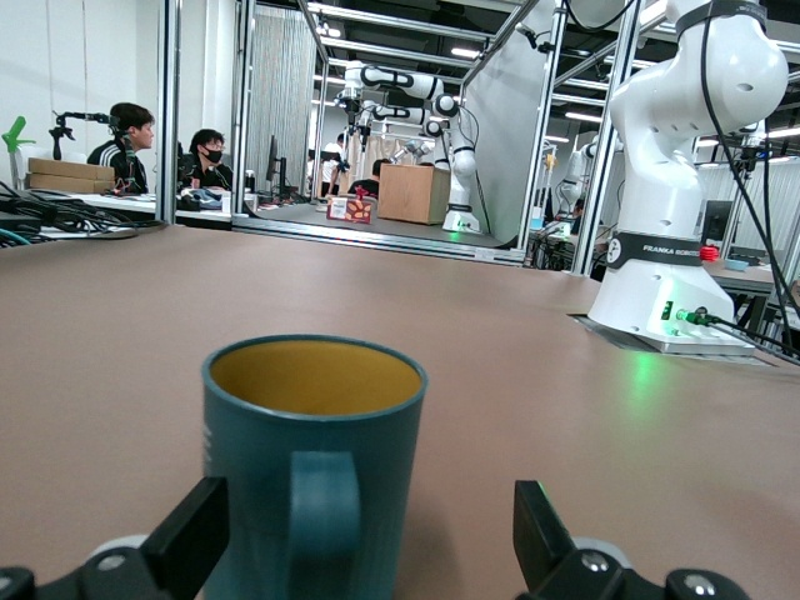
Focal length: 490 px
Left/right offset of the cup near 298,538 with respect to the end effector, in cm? left: 1.7
